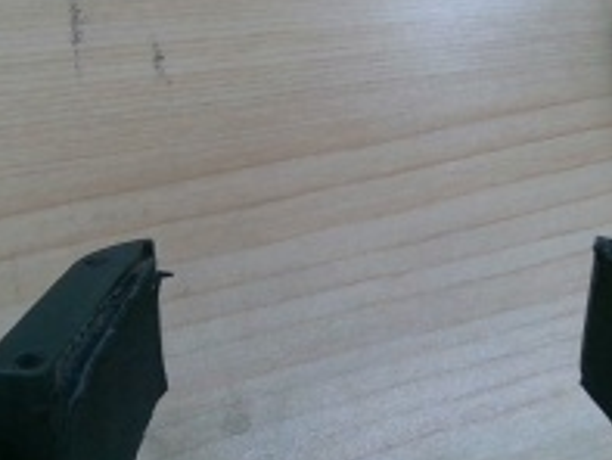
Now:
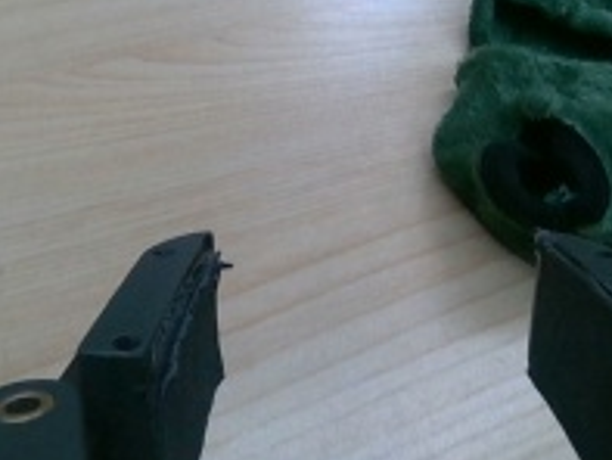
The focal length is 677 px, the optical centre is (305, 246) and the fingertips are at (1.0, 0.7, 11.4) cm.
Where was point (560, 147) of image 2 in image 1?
out of view
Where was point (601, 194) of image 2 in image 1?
out of view
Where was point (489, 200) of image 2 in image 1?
out of view
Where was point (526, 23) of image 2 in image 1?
out of view
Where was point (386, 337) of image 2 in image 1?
[573, 199]
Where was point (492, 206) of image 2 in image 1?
out of view
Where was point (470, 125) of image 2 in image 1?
out of view
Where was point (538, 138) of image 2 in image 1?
out of view
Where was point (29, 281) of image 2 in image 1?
[198, 94]
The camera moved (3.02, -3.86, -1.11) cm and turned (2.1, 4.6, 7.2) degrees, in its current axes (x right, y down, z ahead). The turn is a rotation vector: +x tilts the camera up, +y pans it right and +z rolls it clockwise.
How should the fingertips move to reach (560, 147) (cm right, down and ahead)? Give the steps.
Same point in image 1: out of view, so can't triangulate
Depth: about 18.1 cm
Right of the camera = (x - centre x) * depth / focal length = (560 - 305) * 18.1 / 677 = 6.8 cm
Down from the camera = (y - centre y) * depth / focal length = (147 - 246) * 18.1 / 677 = -2.6 cm
Offset = (right, down, depth) - fingertips = (6.8, -2.6, 18.1) - (1.0, 0.7, 11.4) = (5.8, -3.3, 6.7) cm
Between the fingers? no
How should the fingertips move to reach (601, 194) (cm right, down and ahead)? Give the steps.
Same point in image 1: out of view, so can't triangulate
Depth: about 17.1 cm
Right of the camera = (x - centre x) * depth / focal length = (601 - 305) * 17.1 / 677 = 7.5 cm
Down from the camera = (y - centre y) * depth / focal length = (194 - 246) * 17.1 / 677 = -1.3 cm
Offset = (right, down, depth) - fingertips = (7.5, -1.3, 17.1) - (1.0, 0.7, 11.4) = (6.5, -2.0, 5.7) cm
Between the fingers? no
